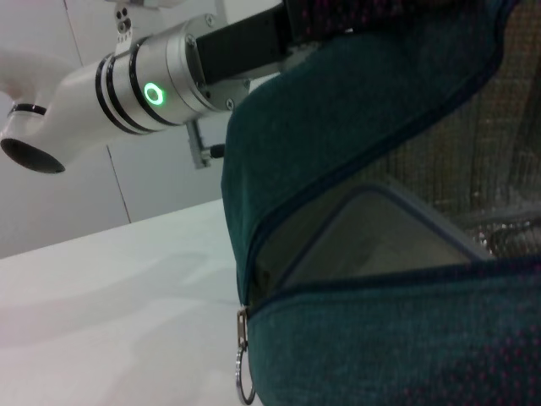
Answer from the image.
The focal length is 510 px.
Operator: How far back from the lens is pixel (106,186)?
(A) 5.168 meters
(B) 0.516 meters
(C) 2.398 meters
(D) 1.112 meters
Robot: (D)
Operator: How far back from the lens is pixel (142,213)?
(A) 1.144 meters
(B) 3.865 meters
(C) 0.622 meters
(D) 2.103 meters
Robot: (A)
Operator: How far back from the lens is pixel (82,20)?
(A) 0.997 meters
(B) 1.979 meters
Robot: (A)
